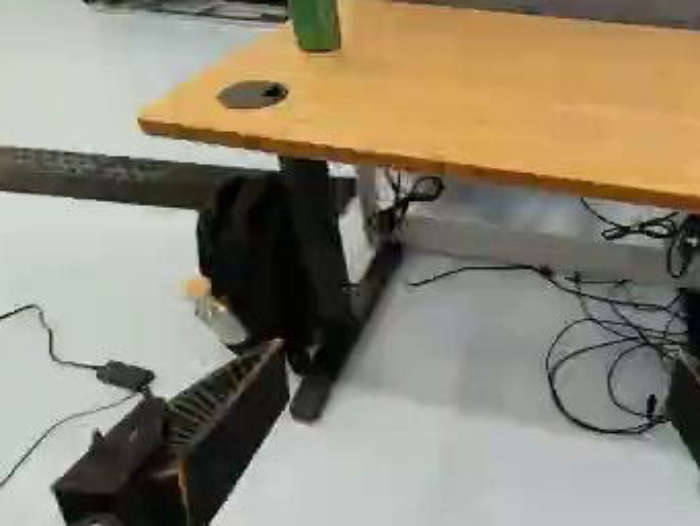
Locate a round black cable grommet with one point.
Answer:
[255,95]

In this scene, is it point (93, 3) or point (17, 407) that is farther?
point (93, 3)

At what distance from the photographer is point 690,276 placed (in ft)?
3.84

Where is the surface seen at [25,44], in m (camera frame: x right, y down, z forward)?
(-1.794, -1.253, 3.264)

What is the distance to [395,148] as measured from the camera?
1.994 feet

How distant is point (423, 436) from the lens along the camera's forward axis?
3.511 feet

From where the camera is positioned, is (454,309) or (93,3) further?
(93,3)

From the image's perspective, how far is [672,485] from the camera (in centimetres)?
87.2

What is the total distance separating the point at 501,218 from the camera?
1.36m

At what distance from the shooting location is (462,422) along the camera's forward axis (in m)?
1.07

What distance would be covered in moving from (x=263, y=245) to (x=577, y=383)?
0.79 metres

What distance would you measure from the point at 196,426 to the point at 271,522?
0.98 m

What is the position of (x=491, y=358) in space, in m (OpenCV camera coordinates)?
(0.347, 0.238, 1.174)

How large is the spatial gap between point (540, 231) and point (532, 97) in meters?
0.69

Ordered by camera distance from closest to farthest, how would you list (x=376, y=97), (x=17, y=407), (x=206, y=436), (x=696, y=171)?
(x=206, y=436), (x=696, y=171), (x=376, y=97), (x=17, y=407)

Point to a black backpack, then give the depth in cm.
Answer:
[255,264], 115.1 cm

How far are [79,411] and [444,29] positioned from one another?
1.15 meters

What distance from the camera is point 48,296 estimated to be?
5.251ft

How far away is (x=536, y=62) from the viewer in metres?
0.76
